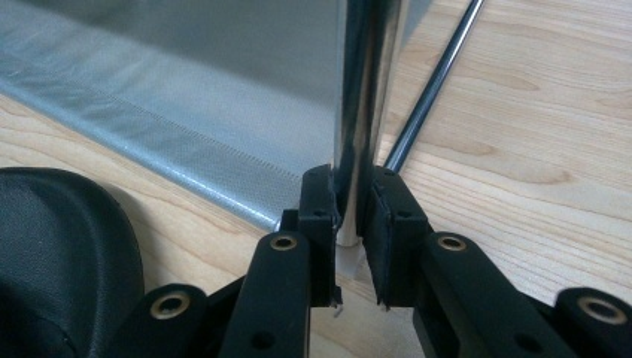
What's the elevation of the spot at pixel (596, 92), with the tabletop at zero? Approximately 0.0 inches
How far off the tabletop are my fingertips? Approximately 1.2 inches
